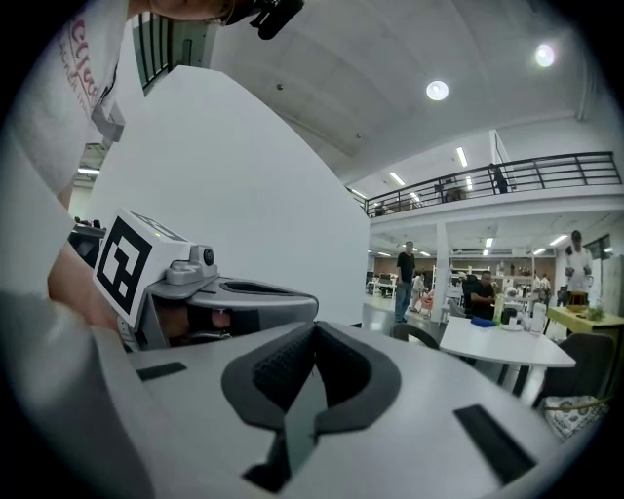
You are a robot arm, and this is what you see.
Seen from the camera, of the point at column 344, row 275 and the point at column 369, row 155 the further one is the point at column 369, row 155.
The estimated depth of the point at column 319, row 147 from the camera is 5.6 metres.
Measured from the camera, the point at column 441, row 173 is 4.7 metres away.
